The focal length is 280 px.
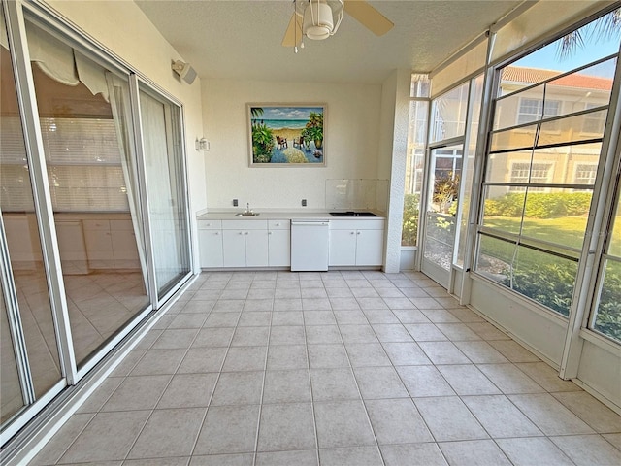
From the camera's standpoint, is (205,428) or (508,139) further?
(508,139)

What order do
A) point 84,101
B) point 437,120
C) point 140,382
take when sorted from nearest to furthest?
1. point 140,382
2. point 84,101
3. point 437,120

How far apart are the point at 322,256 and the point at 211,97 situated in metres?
2.91

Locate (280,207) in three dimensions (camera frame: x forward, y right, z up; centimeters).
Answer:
(452, -48, 42)

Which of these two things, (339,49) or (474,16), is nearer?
(474,16)

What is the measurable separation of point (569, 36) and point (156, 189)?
371 cm

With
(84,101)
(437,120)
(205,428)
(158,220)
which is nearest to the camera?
(205,428)

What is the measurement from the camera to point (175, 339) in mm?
2371

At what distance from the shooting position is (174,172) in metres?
3.35

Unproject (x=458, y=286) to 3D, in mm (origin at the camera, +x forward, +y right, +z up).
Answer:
(3268, 1737, -632)

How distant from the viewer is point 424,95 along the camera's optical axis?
3.93 meters

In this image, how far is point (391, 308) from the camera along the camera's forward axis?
301cm

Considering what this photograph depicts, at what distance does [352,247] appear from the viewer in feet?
13.6

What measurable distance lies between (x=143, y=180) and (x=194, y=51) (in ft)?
5.77

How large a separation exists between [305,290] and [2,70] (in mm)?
2955

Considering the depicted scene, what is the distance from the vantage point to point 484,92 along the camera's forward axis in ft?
9.02

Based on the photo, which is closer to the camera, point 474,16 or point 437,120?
point 474,16

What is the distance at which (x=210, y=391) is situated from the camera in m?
1.79

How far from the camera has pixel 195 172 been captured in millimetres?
3902

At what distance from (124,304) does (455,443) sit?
2.85m

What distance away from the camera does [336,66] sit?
3.60 m

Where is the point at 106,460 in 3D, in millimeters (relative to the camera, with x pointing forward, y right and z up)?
(1336, -980, -1092)

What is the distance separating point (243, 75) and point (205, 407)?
4018 millimetres
